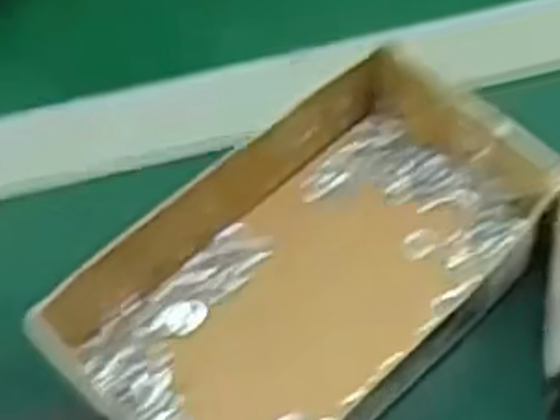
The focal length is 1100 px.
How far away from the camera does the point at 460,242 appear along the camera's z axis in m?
0.419

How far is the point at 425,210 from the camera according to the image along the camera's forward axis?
433 mm

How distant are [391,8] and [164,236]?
430mm

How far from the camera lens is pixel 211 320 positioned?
40.9 centimetres

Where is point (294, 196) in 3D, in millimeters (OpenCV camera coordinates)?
(6, -5, 436)

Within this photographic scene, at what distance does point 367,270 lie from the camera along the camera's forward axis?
16.75 inches

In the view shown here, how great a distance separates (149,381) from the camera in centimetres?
38.8

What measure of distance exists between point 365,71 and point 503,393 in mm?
136

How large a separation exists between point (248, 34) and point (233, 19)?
0.015m

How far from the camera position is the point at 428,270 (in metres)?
0.426

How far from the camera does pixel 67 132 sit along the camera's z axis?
53.4cm

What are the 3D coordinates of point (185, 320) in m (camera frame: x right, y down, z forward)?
(-0.035, 0.041, 0.406)

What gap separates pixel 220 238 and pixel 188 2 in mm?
393

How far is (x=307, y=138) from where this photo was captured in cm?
43.8

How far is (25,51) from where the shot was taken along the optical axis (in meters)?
0.732

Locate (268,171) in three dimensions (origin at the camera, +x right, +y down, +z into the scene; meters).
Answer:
(-0.004, -0.015, 0.434)
